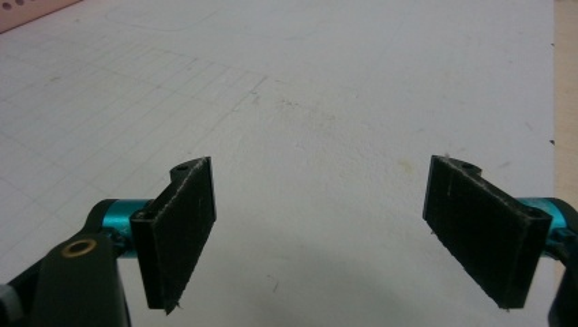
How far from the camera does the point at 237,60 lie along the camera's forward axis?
0.265 meters

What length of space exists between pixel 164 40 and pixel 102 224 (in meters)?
0.288

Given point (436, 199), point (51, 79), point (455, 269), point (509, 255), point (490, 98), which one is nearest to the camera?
point (509, 255)

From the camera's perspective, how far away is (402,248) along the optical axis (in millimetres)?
139

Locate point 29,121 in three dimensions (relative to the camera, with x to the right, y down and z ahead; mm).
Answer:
(-204, -32, 231)

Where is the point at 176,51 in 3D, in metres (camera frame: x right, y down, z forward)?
(-0.109, -0.110, 0.288)

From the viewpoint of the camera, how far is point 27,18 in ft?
1.219

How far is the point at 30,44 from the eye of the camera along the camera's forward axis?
329 millimetres

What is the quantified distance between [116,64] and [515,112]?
1.087 feet

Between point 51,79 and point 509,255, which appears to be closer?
point 509,255

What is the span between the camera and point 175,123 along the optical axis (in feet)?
0.702

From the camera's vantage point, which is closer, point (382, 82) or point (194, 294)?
point (194, 294)

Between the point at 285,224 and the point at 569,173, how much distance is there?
15.6 centimetres

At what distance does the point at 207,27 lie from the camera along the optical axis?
317mm

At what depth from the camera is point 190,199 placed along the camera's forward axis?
0.273 ft

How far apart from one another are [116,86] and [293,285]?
22.9 cm

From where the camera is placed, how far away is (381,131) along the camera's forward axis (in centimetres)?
19.1
